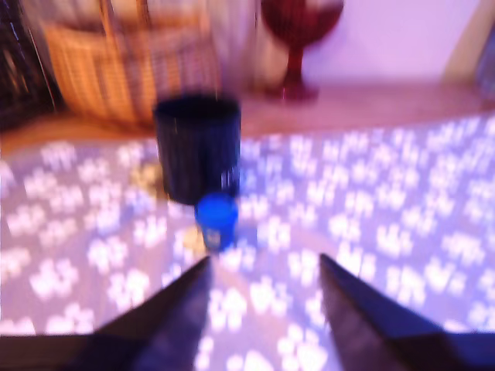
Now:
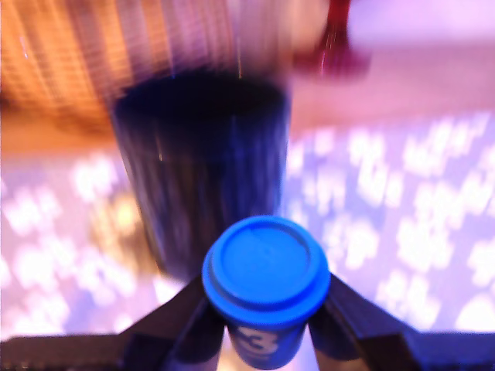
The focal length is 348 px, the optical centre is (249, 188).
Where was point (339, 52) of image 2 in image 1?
[295, 88]
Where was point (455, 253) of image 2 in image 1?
[335, 198]
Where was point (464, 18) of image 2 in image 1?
[390, 65]
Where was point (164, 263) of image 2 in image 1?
[173, 195]
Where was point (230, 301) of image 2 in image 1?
moved
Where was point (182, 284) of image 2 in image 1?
[182, 206]
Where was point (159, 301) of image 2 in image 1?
[169, 213]
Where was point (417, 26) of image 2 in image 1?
[356, 71]
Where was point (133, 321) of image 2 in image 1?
[155, 222]
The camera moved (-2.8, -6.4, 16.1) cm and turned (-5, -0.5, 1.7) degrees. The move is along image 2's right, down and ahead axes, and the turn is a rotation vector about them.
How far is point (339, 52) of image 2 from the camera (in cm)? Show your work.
Same point in image 1: (295, 88)
Lens distortion: small
Without the rotation = (295, 88) rotated by (5, 0.5, -1.7) degrees = (296, 53)
Parallax in x = 296 - 339 = -43 px
Pixels from centre = 296 - 249 = 47 px
Depth = (focal length × move right - pixels from centre × move ahead) / parallax = (348 × (-2.8) - 47 × 16.1) / (-43) = (-974.4 - 756.7) / (-43) = -1731.1 / (-43) = 40.3 cm
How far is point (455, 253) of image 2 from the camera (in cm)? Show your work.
Same point in image 1: (335, 198)
Lens distortion: small
Without the rotation = (335, 198) rotated by (5, 0.5, -1.7) degrees = (338, 165)
Parallax in x = 338 - 455 = -117 px
Pixels from centre = 338 - 249 = 89 px
Depth = (focal length × move right - pixels from centre × move ahead) / parallax = (348 × (-2.8) - 89 × 16.1) / (-117) = (-974.4 - 1432.9) / (-117) = -2407.3 / (-117) = 20.6 cm
